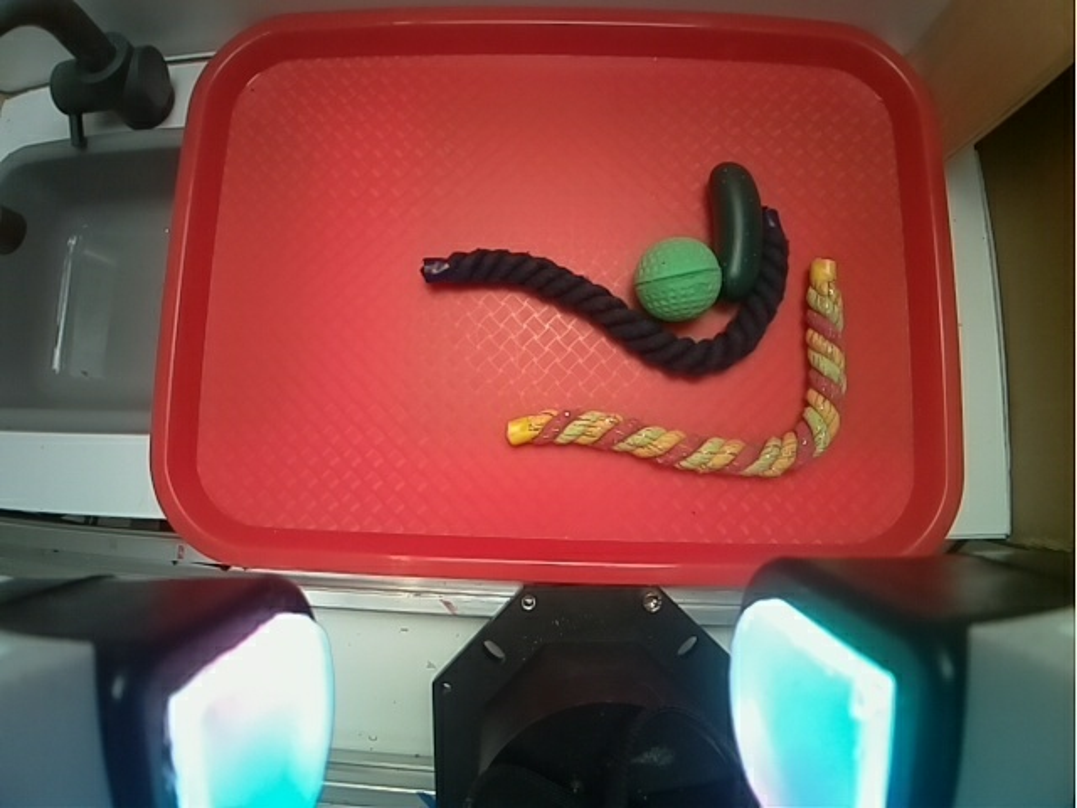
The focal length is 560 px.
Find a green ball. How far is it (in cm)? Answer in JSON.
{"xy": [679, 280], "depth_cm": 25.7}
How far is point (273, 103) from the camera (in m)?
0.315
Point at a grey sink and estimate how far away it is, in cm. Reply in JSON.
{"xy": [84, 287], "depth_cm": 32.6}
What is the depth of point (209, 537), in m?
0.283
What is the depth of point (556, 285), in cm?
27.8
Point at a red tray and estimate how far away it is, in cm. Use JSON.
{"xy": [337, 337], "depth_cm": 30.0}
